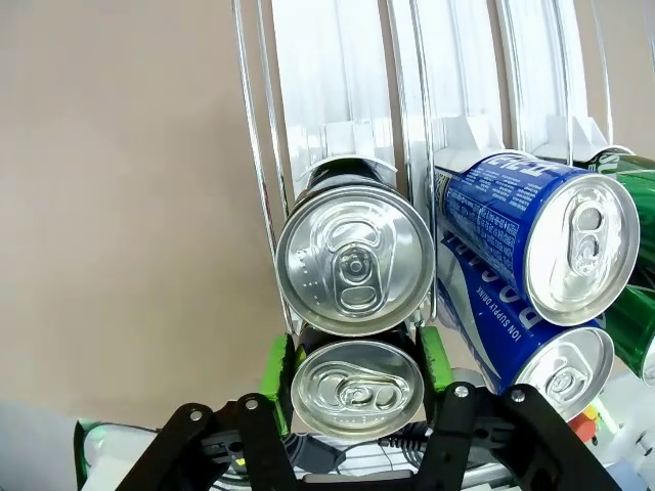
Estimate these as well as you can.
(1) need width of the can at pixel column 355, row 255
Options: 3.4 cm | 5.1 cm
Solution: 5.1 cm
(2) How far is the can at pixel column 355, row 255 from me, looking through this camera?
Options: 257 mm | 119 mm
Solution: 119 mm
